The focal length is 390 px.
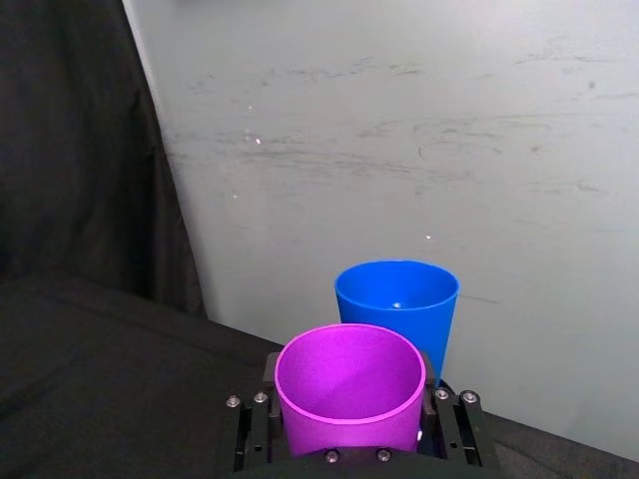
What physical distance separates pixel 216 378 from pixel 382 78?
1.455ft

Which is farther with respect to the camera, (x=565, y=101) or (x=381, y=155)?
(x=381, y=155)

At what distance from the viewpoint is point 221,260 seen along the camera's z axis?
0.915 meters

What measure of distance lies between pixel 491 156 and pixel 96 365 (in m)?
0.544

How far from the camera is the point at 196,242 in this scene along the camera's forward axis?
0.942 m

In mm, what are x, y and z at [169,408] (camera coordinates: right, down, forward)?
(-144, 163, 376)

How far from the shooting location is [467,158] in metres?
0.525

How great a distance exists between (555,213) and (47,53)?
820 mm

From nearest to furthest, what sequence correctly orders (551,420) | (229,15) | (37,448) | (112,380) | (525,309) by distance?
(37,448)
(112,380)
(525,309)
(551,420)
(229,15)

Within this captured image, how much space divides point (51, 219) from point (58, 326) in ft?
0.850

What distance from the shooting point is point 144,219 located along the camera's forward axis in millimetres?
835

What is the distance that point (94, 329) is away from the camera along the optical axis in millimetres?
515

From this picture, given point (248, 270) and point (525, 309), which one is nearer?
point (525, 309)

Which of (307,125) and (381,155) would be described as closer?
(381,155)

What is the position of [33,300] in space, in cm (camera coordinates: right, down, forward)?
(-44.3, 9.4, 60.5)

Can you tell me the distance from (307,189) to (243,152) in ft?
0.509

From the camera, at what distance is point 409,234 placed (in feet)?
2.022

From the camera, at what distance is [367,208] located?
2.104 feet

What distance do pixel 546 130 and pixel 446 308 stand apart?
39.3 centimetres

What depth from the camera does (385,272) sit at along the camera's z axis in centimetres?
21.2

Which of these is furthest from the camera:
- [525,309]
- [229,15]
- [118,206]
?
[118,206]

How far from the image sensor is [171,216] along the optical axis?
0.863 m

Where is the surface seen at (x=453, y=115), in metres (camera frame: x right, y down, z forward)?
(0.177, -0.164, 0.514)
